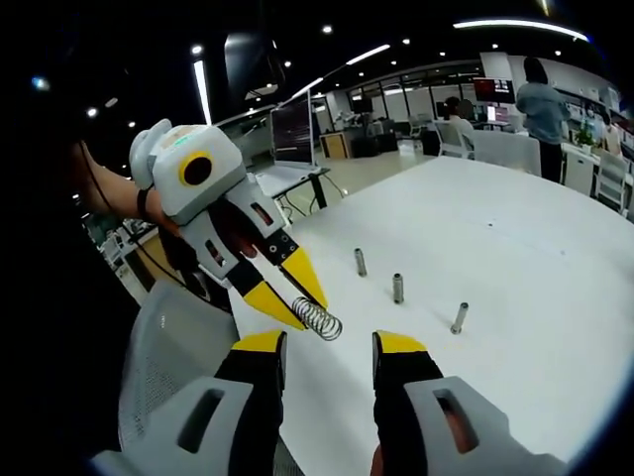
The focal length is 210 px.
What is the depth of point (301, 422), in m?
0.187
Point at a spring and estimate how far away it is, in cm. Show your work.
Location: (313, 314)
Edges: (309, 328), (323, 308)
Span in the image = √((323 - 309)² + (328 - 308)²) = 24 px
True span ≈ 1.7 cm
Depth = focal length · true span / span in the image = 210 · 1.7 / 24 = 14.9 cm
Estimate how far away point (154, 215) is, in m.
0.191
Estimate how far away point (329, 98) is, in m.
5.306
